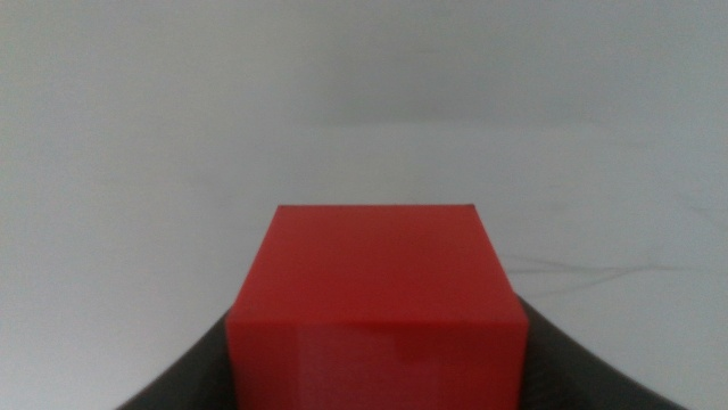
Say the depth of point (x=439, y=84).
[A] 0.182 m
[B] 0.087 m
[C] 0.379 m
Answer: A
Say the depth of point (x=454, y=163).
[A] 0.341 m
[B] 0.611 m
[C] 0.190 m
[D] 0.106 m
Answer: C
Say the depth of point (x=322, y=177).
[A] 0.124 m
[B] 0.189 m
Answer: B
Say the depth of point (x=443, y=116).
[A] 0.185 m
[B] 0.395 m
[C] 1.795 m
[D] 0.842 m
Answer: A
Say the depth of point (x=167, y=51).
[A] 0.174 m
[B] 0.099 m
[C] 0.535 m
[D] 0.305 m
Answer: A
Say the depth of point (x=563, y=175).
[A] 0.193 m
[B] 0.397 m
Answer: A
